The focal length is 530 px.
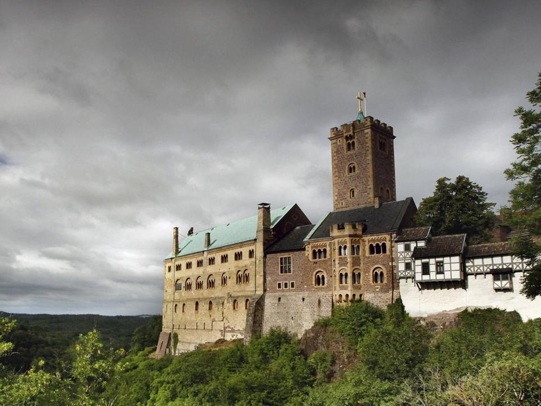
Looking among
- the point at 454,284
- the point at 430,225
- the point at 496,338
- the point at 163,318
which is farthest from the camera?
the point at 163,318

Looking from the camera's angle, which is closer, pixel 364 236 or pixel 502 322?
pixel 502 322

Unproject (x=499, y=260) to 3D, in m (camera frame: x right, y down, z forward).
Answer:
(16.89, 4.21, 40.12)

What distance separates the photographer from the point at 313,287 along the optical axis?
50025 mm

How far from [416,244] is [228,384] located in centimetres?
1884

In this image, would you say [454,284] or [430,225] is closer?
[454,284]

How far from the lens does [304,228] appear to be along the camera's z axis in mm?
56138

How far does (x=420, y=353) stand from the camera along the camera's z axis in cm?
3693

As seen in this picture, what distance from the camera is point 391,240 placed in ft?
150

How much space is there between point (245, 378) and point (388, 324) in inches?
474

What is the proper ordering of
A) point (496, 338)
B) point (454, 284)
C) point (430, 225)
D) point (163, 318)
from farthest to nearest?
point (163, 318) > point (430, 225) > point (454, 284) > point (496, 338)

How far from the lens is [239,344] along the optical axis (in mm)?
52472

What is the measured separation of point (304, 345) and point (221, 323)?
14.4 meters

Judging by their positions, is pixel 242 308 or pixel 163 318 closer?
pixel 242 308

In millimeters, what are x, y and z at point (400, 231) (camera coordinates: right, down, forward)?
(11130, 2418, 46046)

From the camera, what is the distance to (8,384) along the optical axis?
2639 cm

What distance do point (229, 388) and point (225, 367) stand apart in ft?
21.1

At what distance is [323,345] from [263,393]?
776cm

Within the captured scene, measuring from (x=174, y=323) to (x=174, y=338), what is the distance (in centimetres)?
201

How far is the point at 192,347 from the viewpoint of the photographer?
63966 millimetres

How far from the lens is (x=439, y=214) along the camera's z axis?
4988 cm

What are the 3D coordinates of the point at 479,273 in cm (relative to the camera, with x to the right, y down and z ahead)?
(1573, 531, 4081)

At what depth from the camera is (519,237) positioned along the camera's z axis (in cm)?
3311
